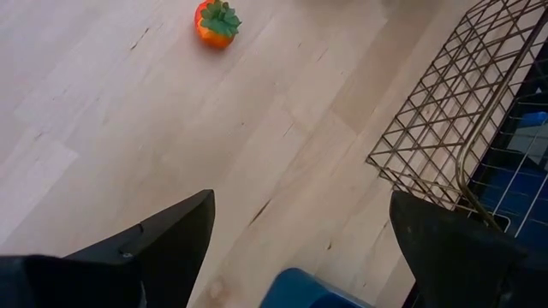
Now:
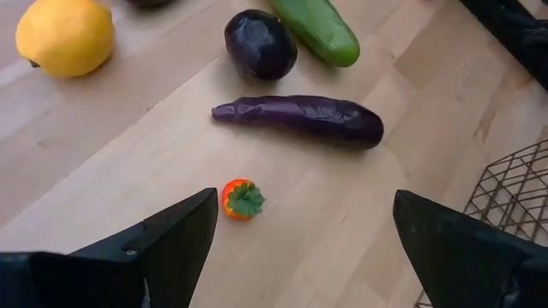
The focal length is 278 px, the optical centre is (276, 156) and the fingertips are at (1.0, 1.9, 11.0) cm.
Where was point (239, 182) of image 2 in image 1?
[212, 2]
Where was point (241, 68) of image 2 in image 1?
out of view
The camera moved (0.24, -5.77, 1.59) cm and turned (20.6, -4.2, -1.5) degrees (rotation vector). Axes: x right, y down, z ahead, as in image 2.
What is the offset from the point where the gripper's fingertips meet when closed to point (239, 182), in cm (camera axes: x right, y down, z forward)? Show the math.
Match in image 1: (212, 2)
Lens distortion: small
With the camera's turn undone = (212, 2) rotated by (-20.6, 4.2, 1.5) degrees = (242, 115)
Parallax in y = 115 - 182 = -67 px
Pixels from centre = 115 - 156 = -41 px
Depth = (focal length * move down - pixels from centre * move ahead) / parallax = (278 * (-5.77) - (-41) * 1.59) / (-67) = (-1604.06 - (-65.19)) / (-67) = -1538.87 / (-67) = 23.0 cm
Right of the camera = (x - centre x) * depth / focal length = (239 - 276) * 23.0 / 278 = -3.1 cm
Down from the camera = (y - centre y) * depth / focal length = (182 - 156) * 23.0 / 278 = 2.2 cm
Offset = (right, down, depth) - fingertips = (-3.1, 2.2, 23.0) - (1.0, 1.9, 11.0) = (-4.1, 0.3, 12.0) cm
Between the fingers? no
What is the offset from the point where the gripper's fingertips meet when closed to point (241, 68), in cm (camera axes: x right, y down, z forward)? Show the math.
Match in image 1: out of view, so can't triangulate
Depth: about 24.0 cm
Right of the camera = (x - centre x) * depth / focal length = (241 - 276) * 24.0 / 278 = -3.0 cm
Down from the camera = (y - centre y) * depth / focal length = (68 - 156) * 24.0 / 278 = -7.6 cm
Offset = (right, down, depth) - fingertips = (-3.0, -7.6, 24.0) - (1.0, 1.9, 11.0) = (-4.0, -9.5, 13.0) cm
Between the fingers? no
